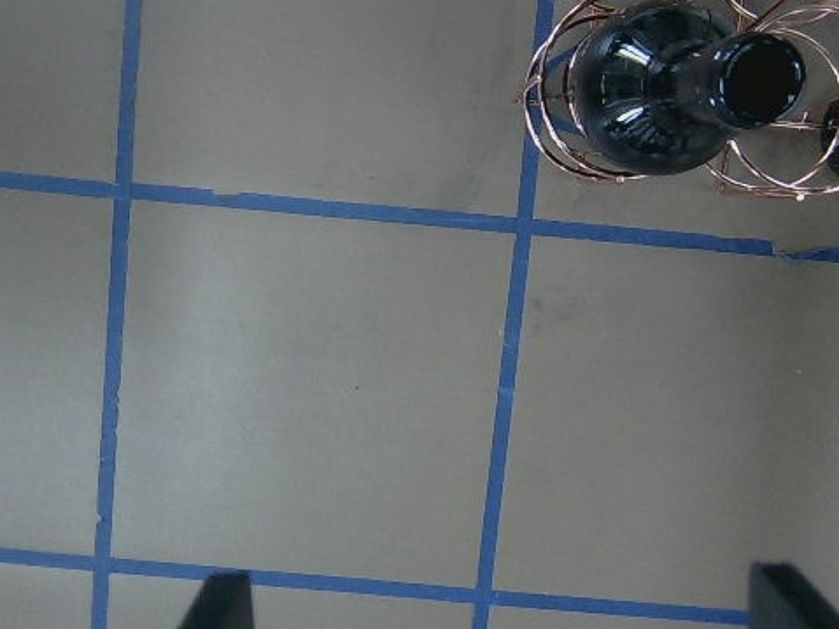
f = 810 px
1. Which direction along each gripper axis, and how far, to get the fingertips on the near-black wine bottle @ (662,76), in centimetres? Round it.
right 7 cm; up 12 cm; forward 15 cm
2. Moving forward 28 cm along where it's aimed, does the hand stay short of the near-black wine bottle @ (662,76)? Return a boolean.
false
